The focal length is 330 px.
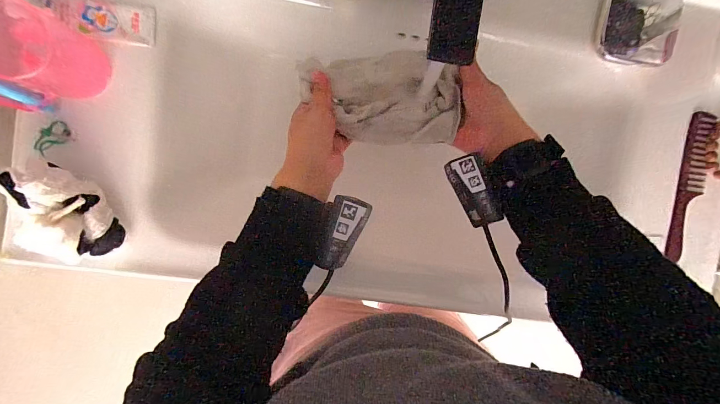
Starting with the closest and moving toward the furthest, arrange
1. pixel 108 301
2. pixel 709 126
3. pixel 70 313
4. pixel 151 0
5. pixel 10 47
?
pixel 10 47 < pixel 151 0 < pixel 709 126 < pixel 70 313 < pixel 108 301

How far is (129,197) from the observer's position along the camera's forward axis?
1.281ft

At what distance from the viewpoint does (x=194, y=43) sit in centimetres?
39.9

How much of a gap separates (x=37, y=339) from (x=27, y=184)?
9.87 inches

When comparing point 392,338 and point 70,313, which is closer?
point 392,338

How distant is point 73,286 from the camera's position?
46.9 centimetres

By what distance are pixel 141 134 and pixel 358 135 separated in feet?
0.85

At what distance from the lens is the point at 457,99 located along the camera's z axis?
35.2 cm

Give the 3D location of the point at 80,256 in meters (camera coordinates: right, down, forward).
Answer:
(-0.297, 0.058, 0.354)

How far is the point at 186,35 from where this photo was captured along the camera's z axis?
0.39 meters

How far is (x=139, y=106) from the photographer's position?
0.39 m

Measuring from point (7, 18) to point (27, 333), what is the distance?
37.0cm

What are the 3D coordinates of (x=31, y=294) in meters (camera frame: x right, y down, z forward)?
(-0.414, 0.117, 0.420)

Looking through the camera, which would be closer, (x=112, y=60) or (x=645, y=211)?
(x=112, y=60)

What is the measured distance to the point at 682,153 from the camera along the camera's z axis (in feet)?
1.41

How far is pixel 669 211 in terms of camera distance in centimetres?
43.8

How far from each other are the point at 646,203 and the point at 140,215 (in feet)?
2.11

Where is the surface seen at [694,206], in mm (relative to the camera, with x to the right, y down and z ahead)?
(434, 6, 432)

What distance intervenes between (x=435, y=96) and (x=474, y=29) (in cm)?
9.7

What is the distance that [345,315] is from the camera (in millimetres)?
483

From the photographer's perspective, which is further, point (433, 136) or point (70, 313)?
point (70, 313)

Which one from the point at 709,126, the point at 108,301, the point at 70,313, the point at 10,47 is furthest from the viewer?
the point at 108,301

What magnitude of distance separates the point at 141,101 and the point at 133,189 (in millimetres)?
105
